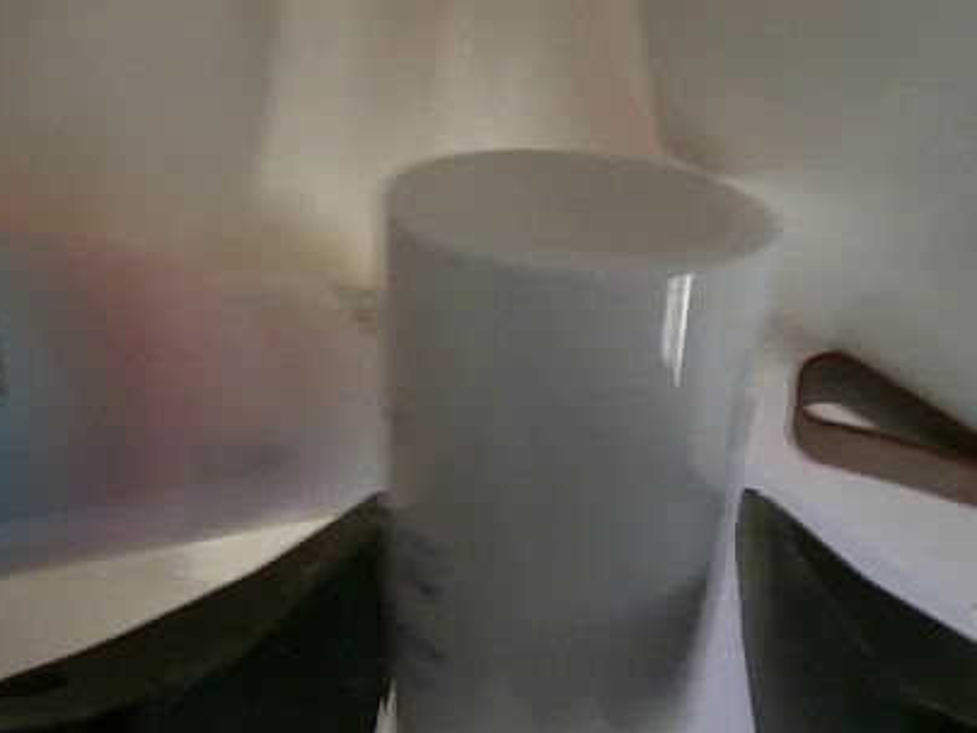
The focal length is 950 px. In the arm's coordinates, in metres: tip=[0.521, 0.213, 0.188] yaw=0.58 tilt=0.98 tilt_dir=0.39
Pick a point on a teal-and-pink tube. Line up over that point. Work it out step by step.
Teal-and-pink tube: pixel (56, 410)
Spot straight below the gripper: (358, 369)
Error right in the picture ≈ -0.038 m
Error up in the picture ≈ 0.040 m (as if seen from straight overhead; perspective puts the point's pixel below the landing spot)
Picture right, in the arm's axes = (cos(yaw), sin(yaw)) = (cos(0.58), sin(0.58)) = (0.836, 0.548)
Picture up, in the arm's axes = (-sin(yaw), cos(yaw)) = (-0.548, 0.836)
Move = error right × picture right + error up × picture up = -0.038 × (0.836, 0.548) + 0.040 × (-0.548, 0.836) = (-0.054, 0.013) m
Target = tip + move = (0.521, 0.213) + (-0.054, 0.013) = (0.467, 0.226) m
Length of the move = √((-0.054)² + 0.013²) = 0.056 m
Lined up before the move (within 0.02 m)? 0.056 ≥ 0.02, so no
